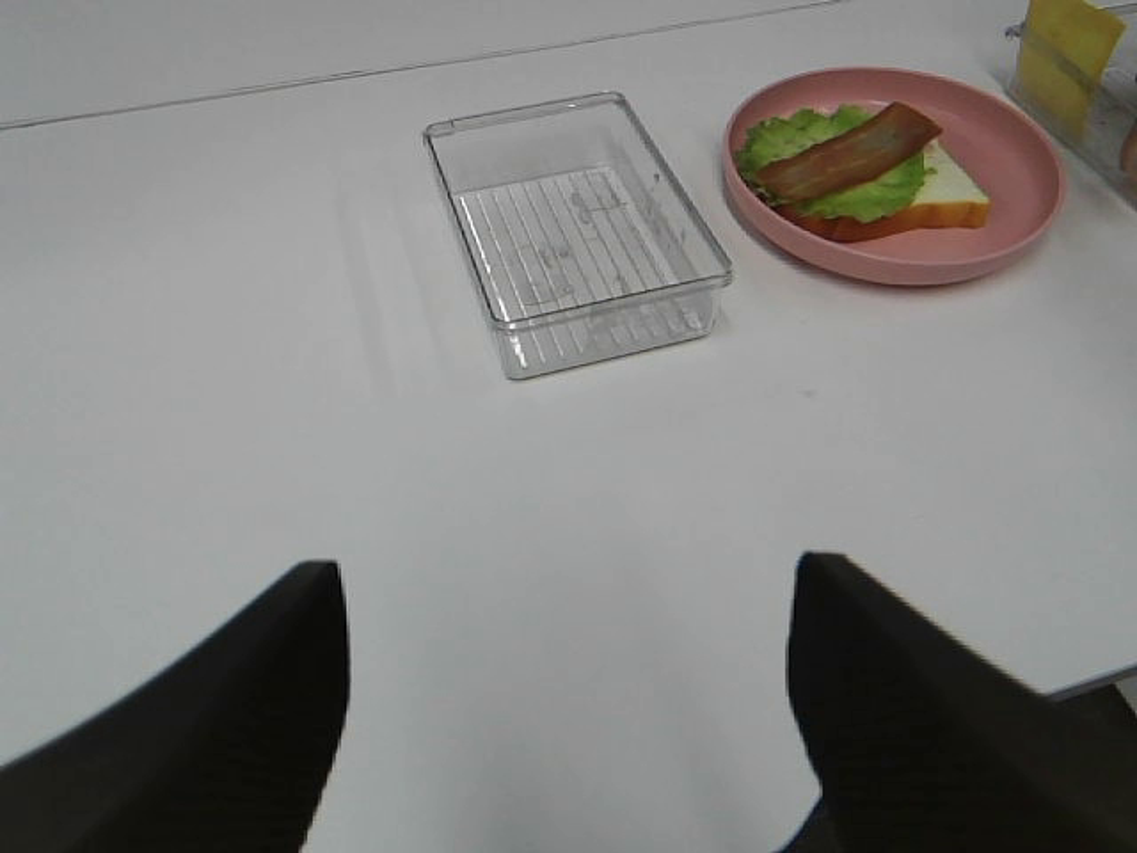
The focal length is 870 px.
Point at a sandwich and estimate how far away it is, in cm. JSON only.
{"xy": [850, 173], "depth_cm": 54.3}
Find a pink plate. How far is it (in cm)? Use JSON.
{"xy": [992, 141], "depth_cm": 59.2}
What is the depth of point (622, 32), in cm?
72.7
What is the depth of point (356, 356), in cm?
49.0
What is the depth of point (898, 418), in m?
0.46
